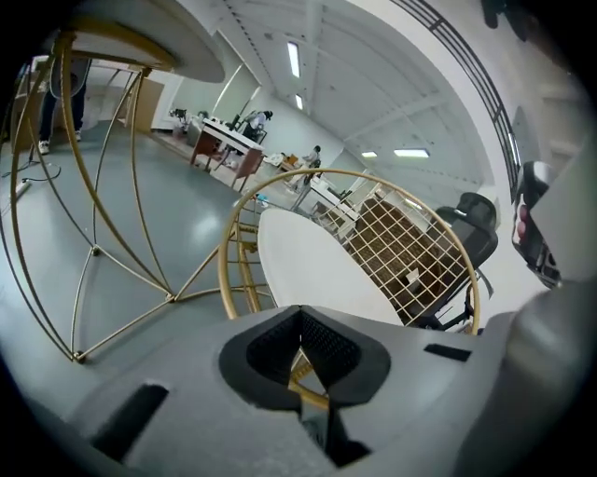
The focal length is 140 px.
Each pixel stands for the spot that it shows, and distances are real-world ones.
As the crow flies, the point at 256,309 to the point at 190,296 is 49.0 centimeters.
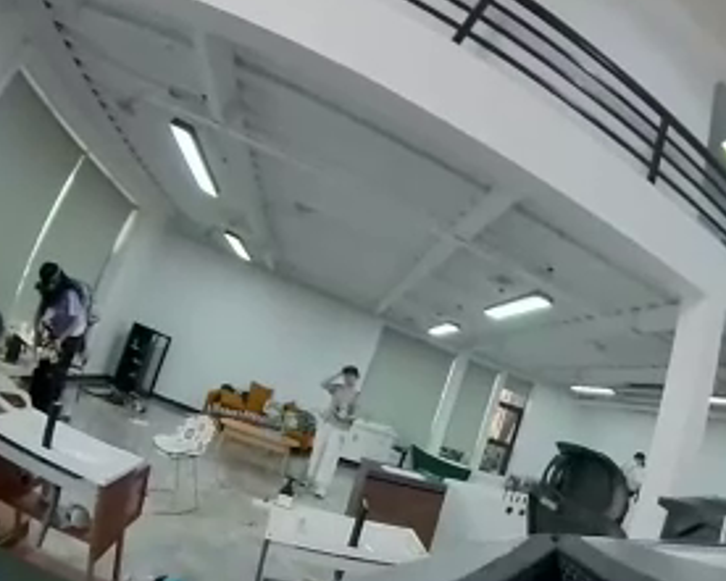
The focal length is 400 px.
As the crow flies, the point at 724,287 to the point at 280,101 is 323.7 centimeters.
